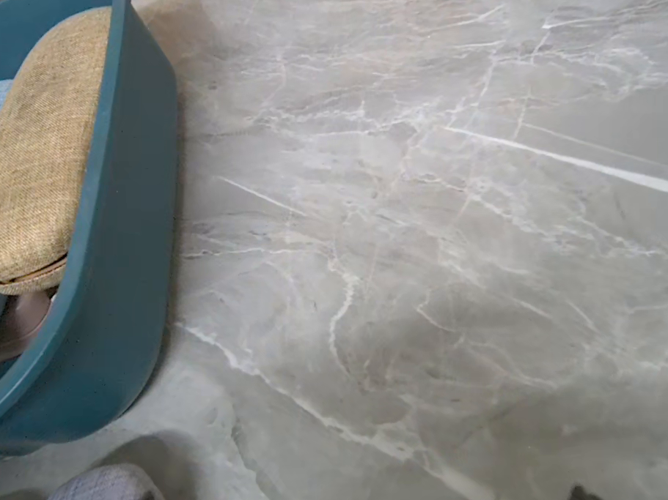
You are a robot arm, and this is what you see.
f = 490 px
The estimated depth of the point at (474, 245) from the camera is 8.0 in.
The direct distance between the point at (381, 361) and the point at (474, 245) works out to 2.3 in.
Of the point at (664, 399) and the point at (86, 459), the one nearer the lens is the point at (664, 399).
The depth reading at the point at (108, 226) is 7.5 in.
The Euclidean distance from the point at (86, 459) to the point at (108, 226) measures 4.1 in.
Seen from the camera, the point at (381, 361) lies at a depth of 7.7 in.
